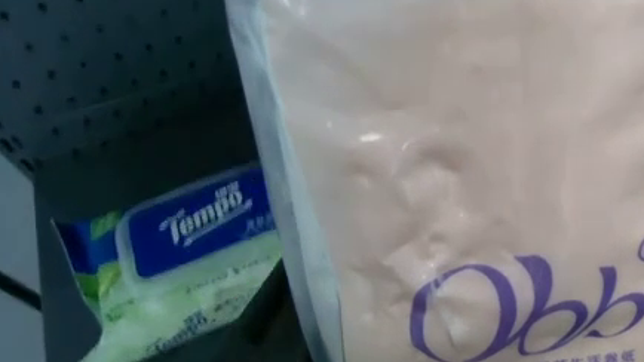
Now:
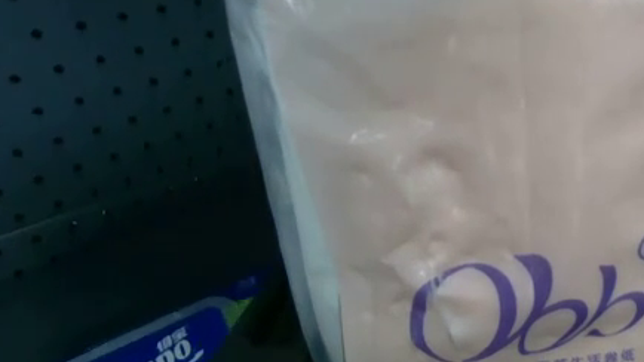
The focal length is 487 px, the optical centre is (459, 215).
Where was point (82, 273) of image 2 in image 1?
[154, 146]
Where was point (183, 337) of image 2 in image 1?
[236, 189]
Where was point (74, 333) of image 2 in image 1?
[149, 194]
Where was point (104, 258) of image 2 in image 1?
[172, 135]
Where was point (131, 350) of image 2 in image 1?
[193, 196]
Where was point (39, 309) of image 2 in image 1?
[120, 173]
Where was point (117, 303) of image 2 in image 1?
[183, 173]
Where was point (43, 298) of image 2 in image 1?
[123, 165]
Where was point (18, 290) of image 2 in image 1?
[103, 156]
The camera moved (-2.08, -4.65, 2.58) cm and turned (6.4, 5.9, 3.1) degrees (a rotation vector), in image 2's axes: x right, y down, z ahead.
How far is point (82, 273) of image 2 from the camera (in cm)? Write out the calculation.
In image 1: (154, 146)
Lens distortion: small
With the camera's turn undone = (154, 146) rotated by (-6.4, -5.9, -3.1) degrees = (80, 217)
Disparity in y = 217 − 273 = -56 px
Pixels from centre = 217 − 215 = 2 px
Depth = (focal length × move down − pixels from centre × move ahead) ÷ disparity = (487 × (-4.65) − 2 × 2.58) ÷ (-56) = (-2264.55 − 5.16) ÷ (-56) = -2269.71 ÷ (-56) = 40.5 cm
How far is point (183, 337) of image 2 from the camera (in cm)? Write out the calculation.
In image 1: (236, 189)
Lens distortion: small
With the camera's turn undone = (236, 189) rotated by (-6.4, -5.9, -3.1) degrees = (172, 258)
Disparity in y = 258 − 337 = -79 px
Pixels from centre = 258 − 215 = 43 px
Depth = (focal length × move down − pixels from centre × move ahead) ÷ disparity = (487 × (-4.65) − 43 × 2.58) ÷ (-79) = (-2264.55 − 110.94) ÷ (-79) = -2375.49 ÷ (-79) = 30.1 cm
